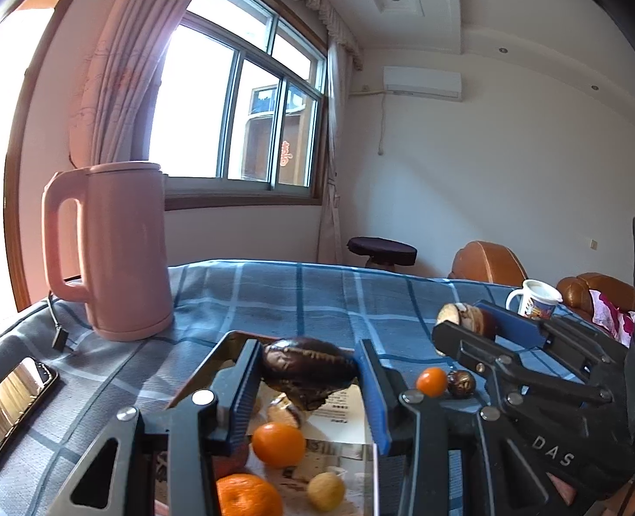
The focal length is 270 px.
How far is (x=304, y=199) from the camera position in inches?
85.54

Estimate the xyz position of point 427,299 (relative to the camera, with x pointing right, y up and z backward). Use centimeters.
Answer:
(20.4, -7.5, -46.0)

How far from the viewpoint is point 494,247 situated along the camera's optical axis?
1.359 metres

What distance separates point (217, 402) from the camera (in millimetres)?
70

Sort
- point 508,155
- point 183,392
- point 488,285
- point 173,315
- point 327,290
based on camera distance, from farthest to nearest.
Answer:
point 508,155, point 488,285, point 327,290, point 173,315, point 183,392

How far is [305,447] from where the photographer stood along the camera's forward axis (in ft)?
0.522

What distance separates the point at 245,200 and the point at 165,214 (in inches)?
22.25

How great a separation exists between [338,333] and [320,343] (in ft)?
0.877

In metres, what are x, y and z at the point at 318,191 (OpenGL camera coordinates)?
(0.008, 0.614, -2.410)

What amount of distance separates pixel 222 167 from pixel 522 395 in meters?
1.555

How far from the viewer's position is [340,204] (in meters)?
2.700

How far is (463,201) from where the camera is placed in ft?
7.220

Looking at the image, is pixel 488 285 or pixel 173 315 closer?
pixel 173 315

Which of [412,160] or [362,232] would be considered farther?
[362,232]

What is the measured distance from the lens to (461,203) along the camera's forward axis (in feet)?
7.246

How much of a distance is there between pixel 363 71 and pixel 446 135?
1.116 meters

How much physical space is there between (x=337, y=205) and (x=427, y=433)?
2.556m

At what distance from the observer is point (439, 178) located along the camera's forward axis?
2.259 meters

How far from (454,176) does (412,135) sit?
0.561m

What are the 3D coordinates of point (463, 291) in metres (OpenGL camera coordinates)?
(0.301, -0.063, -0.484)

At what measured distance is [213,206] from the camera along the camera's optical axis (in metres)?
1.297

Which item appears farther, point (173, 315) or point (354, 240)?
point (354, 240)

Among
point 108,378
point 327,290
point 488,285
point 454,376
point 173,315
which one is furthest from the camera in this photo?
point 488,285
